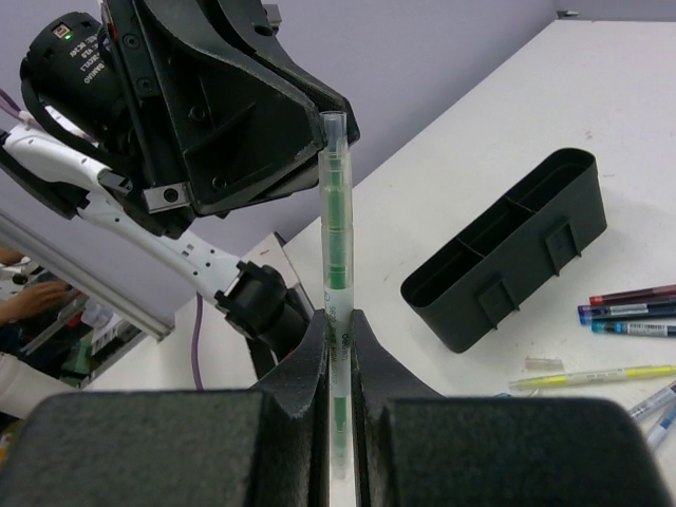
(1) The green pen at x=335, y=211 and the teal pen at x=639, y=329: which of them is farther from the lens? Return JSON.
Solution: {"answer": "teal pen"}
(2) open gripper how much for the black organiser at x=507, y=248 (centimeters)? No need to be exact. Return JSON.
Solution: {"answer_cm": 10}
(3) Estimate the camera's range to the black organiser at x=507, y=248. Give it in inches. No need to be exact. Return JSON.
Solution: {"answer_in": 16}
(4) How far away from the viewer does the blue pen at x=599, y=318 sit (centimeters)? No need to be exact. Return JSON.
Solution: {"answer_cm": 40}
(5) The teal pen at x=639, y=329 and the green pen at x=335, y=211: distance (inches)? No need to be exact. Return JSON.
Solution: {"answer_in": 15}
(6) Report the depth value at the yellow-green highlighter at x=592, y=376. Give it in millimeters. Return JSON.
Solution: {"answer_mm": 375}
